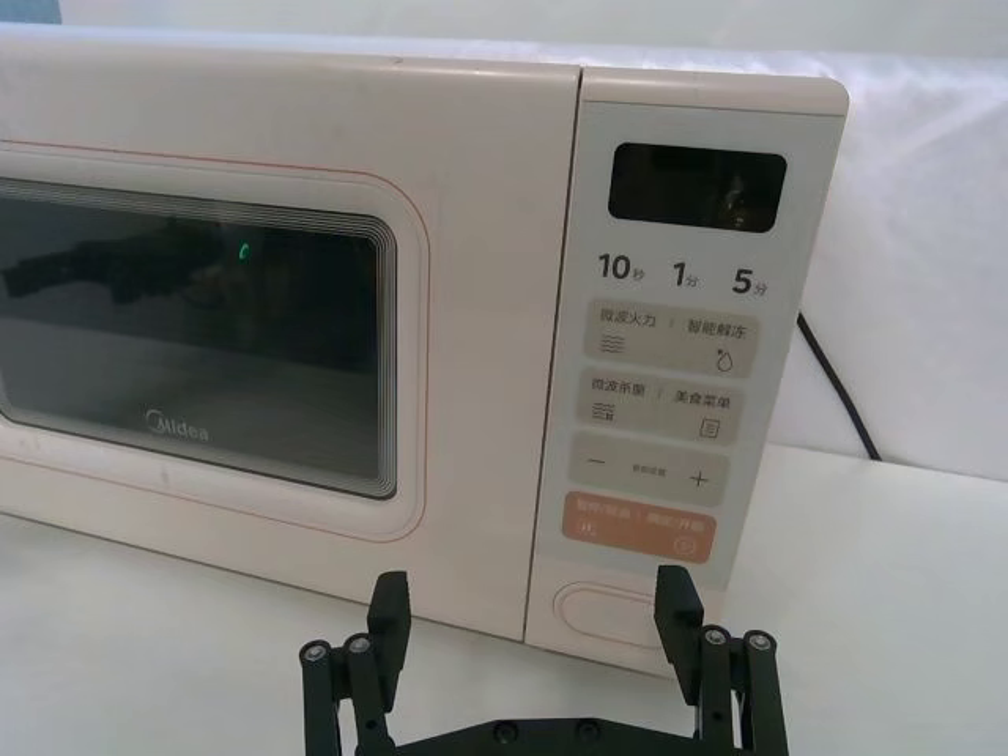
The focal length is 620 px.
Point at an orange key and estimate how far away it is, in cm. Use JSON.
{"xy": [637, 526], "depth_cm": 23.7}
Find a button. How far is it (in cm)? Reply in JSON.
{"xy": [621, 615], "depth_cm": 25.4}
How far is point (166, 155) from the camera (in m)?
0.231
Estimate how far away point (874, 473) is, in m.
0.483
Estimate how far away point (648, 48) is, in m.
0.438
